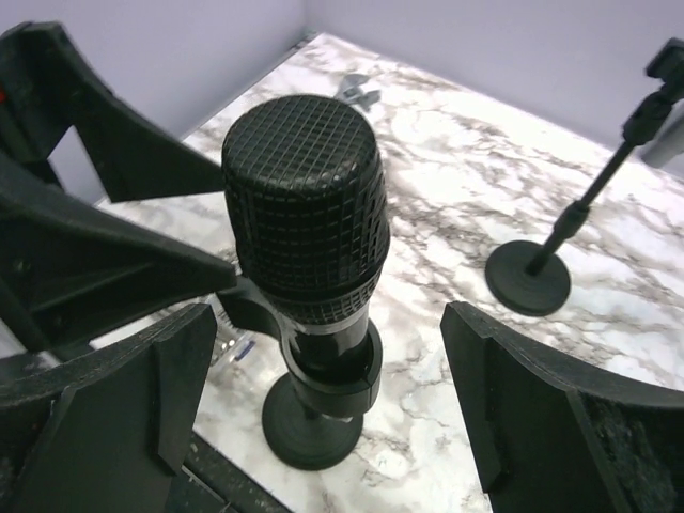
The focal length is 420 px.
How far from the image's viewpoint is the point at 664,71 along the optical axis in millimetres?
300

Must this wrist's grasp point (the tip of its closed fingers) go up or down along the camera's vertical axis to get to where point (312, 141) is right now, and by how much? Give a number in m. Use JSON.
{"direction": "up", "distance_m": 0.047}

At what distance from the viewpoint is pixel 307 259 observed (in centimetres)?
10.5

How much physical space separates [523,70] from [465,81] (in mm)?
107

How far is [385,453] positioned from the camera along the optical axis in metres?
0.44

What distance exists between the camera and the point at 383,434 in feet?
1.48

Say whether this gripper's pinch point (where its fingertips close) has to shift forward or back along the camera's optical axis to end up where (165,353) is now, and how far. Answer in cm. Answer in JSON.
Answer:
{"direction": "back", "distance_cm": 4.1}

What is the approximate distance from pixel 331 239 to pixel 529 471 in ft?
0.21

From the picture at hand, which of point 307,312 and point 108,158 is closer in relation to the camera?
point 307,312

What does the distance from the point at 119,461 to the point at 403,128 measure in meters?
0.69

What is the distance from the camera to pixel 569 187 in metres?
0.65

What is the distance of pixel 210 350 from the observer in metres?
0.15

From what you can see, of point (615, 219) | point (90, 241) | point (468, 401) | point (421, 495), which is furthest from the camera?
point (615, 219)

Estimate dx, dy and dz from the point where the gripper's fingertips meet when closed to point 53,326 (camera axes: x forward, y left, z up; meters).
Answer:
(0.022, 0.114, -0.008)

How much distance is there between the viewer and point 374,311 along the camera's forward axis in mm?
527

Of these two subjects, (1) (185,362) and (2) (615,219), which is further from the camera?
(2) (615,219)

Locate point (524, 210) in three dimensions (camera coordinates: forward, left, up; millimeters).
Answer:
(620, -266, 72)

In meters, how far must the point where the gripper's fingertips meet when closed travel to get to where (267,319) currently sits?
0.07

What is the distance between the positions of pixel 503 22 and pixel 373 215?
0.71 m

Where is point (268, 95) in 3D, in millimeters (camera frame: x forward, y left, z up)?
(748, 136, 292)

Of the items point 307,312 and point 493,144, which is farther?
point 493,144

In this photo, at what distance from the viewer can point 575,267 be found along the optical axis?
568mm

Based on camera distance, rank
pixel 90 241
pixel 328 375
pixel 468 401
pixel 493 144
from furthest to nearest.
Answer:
pixel 493 144 → pixel 328 375 → pixel 90 241 → pixel 468 401

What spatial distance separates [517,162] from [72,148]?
662 millimetres

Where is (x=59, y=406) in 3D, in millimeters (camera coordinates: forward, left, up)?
(69, 47, -25)

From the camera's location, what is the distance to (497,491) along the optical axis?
10.0 centimetres

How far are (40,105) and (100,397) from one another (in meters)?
0.19
